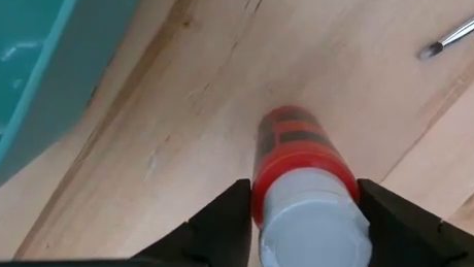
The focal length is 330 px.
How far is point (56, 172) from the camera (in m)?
0.175
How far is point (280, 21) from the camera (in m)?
0.156
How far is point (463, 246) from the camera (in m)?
0.062
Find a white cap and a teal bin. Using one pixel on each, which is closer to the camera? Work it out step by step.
White cap: pixel (316, 247), depth ~ 7.9 cm
Teal bin: pixel (39, 5), depth ~ 15.0 cm
Comparison: 7.9 < 15.0
Answer: white cap
